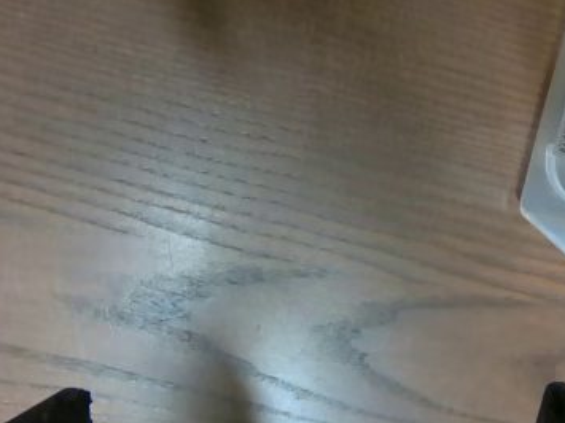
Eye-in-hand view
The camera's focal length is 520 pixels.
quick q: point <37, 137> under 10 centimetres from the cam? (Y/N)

N

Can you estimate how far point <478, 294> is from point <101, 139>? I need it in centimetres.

18.9 centimetres

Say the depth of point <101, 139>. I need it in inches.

8.6 inches

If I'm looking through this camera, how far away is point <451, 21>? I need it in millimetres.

210 millimetres

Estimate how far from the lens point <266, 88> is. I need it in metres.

0.215 metres

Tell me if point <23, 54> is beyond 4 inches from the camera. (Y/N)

Y

